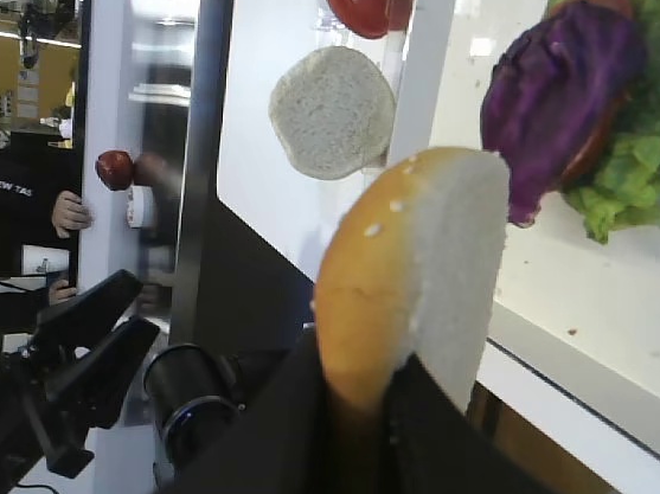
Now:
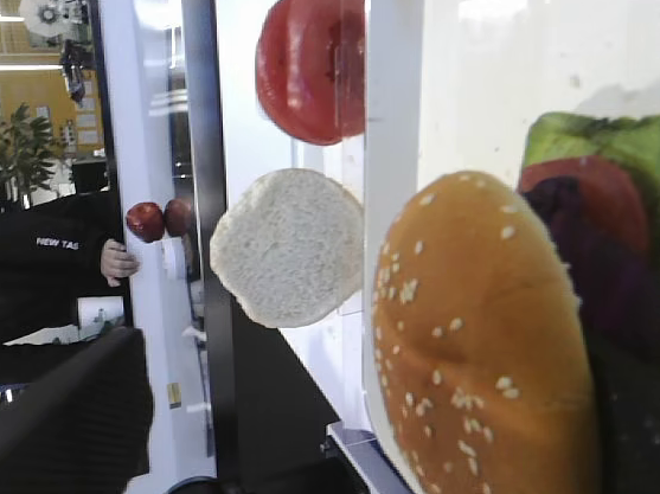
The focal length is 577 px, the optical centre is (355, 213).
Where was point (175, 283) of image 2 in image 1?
[128, 244]
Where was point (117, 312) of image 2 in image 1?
[62, 265]
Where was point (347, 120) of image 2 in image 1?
[394, 15]
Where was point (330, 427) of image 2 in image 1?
[306, 323]
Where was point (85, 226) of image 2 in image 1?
[41, 176]
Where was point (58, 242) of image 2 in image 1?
[11, 186]
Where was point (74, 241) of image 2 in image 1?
[28, 187]
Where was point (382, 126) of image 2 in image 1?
[425, 15]
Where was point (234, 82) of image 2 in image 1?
[250, 23]
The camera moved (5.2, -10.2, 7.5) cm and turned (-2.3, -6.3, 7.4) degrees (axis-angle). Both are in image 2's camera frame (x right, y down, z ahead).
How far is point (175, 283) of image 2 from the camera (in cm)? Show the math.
In image 1: (128, 244)
Lens distortion: small
Corrected for the turn = (128, 244) rotated by (2.3, 6.3, -7.4) degrees = (203, 244)
Disparity in y = 244 - 283 = -39 px
Pixels from centre = 244 - 213 = 31 px
Depth = (focal length × move down - pixels from centre × move ahead) / disparity = (577 × (-10.2) - 31 × 7.5) / (-39) = (-5885.4 - 232.5) / (-39) = -6117.9 / (-39) = 156.9 cm
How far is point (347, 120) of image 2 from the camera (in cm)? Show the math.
In image 1: (394, 15)
Lens distortion: small
Corrected for the turn = (394, 15) rotated by (2.3, 6.3, -7.4) degrees = (431, -21)
Disparity in y = -21 - 120 = -141 px
Pixels from centre = -21 - 213 = -234 px
Depth = (focal length × move down - pixels from centre × move ahead) / disparity = (577 × (-10.2) - (-234) × 7.5) / (-141) = (-5885.4 - (-1755)) / (-141) = -4130.4 / (-141) = 29.3 cm
